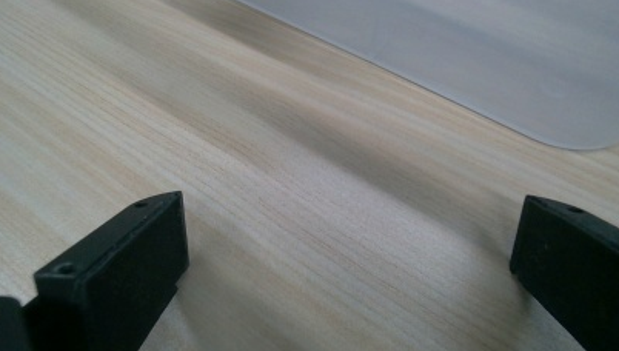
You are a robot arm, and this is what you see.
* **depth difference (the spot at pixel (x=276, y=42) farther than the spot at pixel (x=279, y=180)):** 1 inch
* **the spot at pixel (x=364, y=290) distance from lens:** 4 inches
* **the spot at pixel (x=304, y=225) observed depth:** 4 inches
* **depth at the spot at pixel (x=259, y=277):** 4 inches
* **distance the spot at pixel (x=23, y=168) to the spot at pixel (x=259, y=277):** 4 inches
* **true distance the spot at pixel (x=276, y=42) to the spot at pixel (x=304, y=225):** 3 inches
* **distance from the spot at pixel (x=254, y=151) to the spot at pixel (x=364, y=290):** 2 inches
